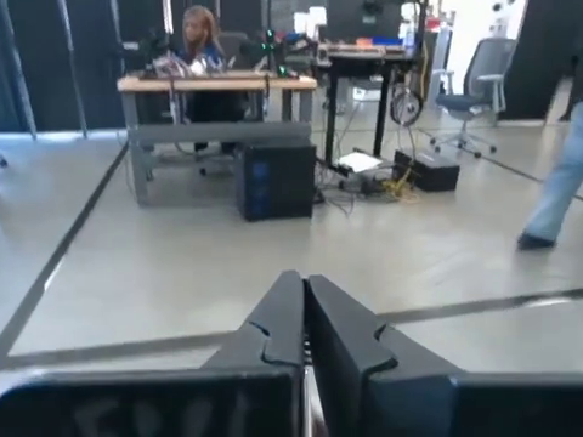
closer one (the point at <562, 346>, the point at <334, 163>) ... point at <562, 346>
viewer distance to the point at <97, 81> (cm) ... 396
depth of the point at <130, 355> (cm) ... 140
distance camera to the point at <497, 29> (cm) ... 427
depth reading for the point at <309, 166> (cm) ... 239
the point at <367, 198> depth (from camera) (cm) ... 282
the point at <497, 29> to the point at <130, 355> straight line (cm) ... 471
